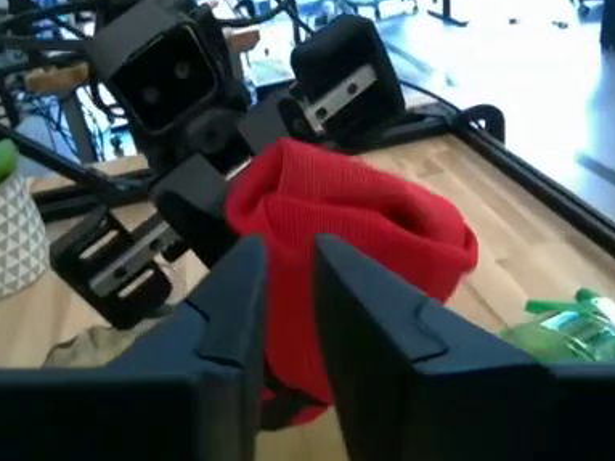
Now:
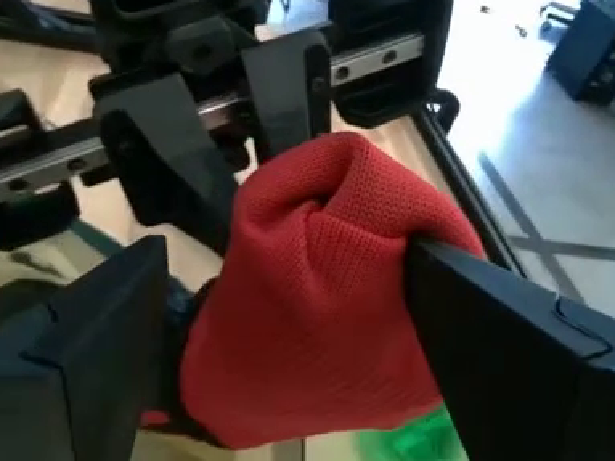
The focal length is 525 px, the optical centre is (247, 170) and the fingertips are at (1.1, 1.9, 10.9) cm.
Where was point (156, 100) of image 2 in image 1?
[188, 175]
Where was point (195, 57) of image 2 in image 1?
[208, 140]
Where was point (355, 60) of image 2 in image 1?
[326, 100]
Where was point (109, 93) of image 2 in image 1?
[158, 182]
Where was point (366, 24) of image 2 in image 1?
[326, 74]
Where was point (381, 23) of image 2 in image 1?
[336, 69]
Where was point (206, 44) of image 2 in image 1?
[211, 129]
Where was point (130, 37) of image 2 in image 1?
[165, 147]
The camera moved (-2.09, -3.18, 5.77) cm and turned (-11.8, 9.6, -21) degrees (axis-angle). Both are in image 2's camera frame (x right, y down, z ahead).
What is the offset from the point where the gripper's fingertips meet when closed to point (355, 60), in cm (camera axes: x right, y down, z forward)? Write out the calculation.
In image 1: (326, 100)
Lens distortion: small
With the camera's turn undone = (326, 100) rotated by (11.8, -9.6, 21) degrees = (281, 8)
Parallax in x = 281 - 355 = -74 px
Pixels from centre = 281 - 247 = 34 px
Depth = (focal length * move right - pixels from centre * move ahead) / parallax = (525 * (-2.09) - 34 * 5.77) / (-74) = (-1097.25 - 196.18) / (-74) = -1293.43 / (-74) = 17.5 cm
Right of the camera = (x - centre x) * depth / focal length = (355 - 247) * 17.5 / 525 = 3.6 cm
Down from the camera = (y - centre y) * depth / focal length = (60 - 170) * 17.5 / 525 = -3.7 cm
From the fingertips = (right, down, depth) - fingertips = (3.6, -3.7, 17.5) - (1.1, 1.9, 10.9) = (2.5, -5.6, 6.6) cm
Between the fingers? no
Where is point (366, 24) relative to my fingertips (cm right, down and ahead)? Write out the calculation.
In image 1: (326, 74)
Lens distortion: small
With the camera's turn undone = (326, 74) rotated by (11.8, -9.6, 21) degrees = (291, -18)
Parallax in x = 291 - 366 = -75 px
Pixels from centre = 291 - 247 = 44 px
Depth = (focal length * move right - pixels from centre * move ahead) / parallax = (525 * (-2.09) - 44 * 5.77) / (-75) = (-1097.25 - 253.88) / (-75) = -1351.13 / (-75) = 18.0 cm
Right of the camera = (x - centre x) * depth / focal length = (366 - 247) * 18.0 / 525 = 4.1 cm
Down from the camera = (y - centre y) * depth / focal length = (24 - 170) * 18.0 / 525 = -5.0 cm
From the fingertips = (right, down, depth) - fingertips = (4.1, -5.0, 18.0) - (1.1, 1.9, 10.9) = (3.0, -6.9, 7.1) cm
Between the fingers? no
